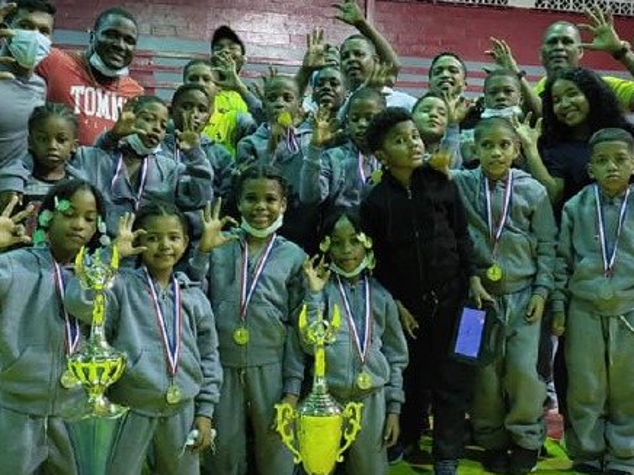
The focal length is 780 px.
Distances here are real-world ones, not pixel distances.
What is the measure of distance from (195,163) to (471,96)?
939 cm

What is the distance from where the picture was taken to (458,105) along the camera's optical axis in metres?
4.19

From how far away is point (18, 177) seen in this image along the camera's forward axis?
330 centimetres

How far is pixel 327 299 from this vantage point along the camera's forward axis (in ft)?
11.1

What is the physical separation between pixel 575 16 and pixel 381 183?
33.3ft

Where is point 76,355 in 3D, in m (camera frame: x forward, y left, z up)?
(2.39, 0.73, -0.36)

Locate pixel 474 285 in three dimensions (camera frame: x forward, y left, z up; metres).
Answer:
(3.41, -0.68, -0.21)

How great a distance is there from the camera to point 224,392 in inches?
131

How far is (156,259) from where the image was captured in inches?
116

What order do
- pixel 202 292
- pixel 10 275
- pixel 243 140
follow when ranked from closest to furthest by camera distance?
pixel 10 275 → pixel 202 292 → pixel 243 140

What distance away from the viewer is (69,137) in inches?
127

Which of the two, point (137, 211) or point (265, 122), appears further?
point (265, 122)

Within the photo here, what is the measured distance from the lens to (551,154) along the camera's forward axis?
3814mm

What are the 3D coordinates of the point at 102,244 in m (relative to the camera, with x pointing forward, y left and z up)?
(3.06, 0.84, -0.03)

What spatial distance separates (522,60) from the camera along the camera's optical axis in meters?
12.1

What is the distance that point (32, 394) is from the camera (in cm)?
272

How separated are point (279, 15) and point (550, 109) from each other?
7894 millimetres

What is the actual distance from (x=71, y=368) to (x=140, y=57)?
882 centimetres

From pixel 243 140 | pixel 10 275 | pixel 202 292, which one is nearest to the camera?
pixel 10 275

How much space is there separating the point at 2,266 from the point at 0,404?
0.48m

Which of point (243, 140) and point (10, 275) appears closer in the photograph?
point (10, 275)

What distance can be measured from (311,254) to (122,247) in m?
1.25

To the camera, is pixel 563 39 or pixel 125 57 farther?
pixel 563 39
